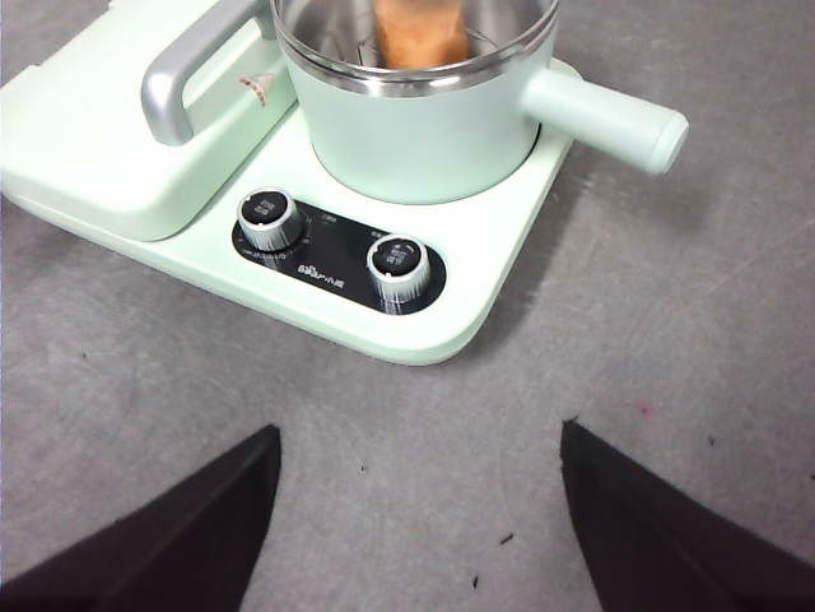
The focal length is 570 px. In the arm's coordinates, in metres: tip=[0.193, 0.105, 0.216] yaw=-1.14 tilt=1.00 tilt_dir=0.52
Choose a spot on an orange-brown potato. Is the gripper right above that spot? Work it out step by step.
Orange-brown potato: pixel (420, 31)
Going straight down, the gripper lands at: (469, 601)
Error right in the picture ≈ -0.008 m
Error up in the picture ≈ 0.257 m
Picture right, in the arm's axes = (cos(yaw), sin(yaw)) = (cos(-1.14), sin(-1.14)) = (0.418, -0.909)
Picture up, in the arm's axes = (-sin(yaw), cos(yaw)) = (0.909, 0.418)
Move = error right · picture right + error up · picture up = -0.008 · (0.418, -0.909) + 0.257 · (0.909, 0.418) = (0.230, 0.115) m
Target = tip + move = (0.193, 0.105) + (0.230, 0.115) = (0.423, 0.220) m
Length of the move = √(0.230² + 0.115²) = 0.257 m
Lined up (within 0.02 m)? 0.257 ≥ 0.02, so no
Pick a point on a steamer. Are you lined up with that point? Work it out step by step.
Steamer: pixel (420, 128)
Going straight down, the gripper lands at: (469, 601)
Error right in the picture ≈ -0.010 m
Error up in the picture ≈ 0.201 m
Picture right, in the arm's axes = (cos(yaw), sin(yaw)) = (cos(-1.14), sin(-1.14)) = (0.418, -0.909)
Picture up, in the arm's axes = (-sin(yaw), cos(yaw)) = (0.909, 0.418)
Move = error right · picture right + error up · picture up = -0.010 · (0.418, -0.909) + 0.201 · (0.909, 0.418) = (0.179, 0.093) m
Target = tip + move = (0.193, 0.105) + (0.179, 0.093) = (0.372, 0.198) m
Length of the move = √(0.179² + 0.093²) = 0.202 m
Lined up (within 0.02 m)? 0.202 ≥ 0.02, so no
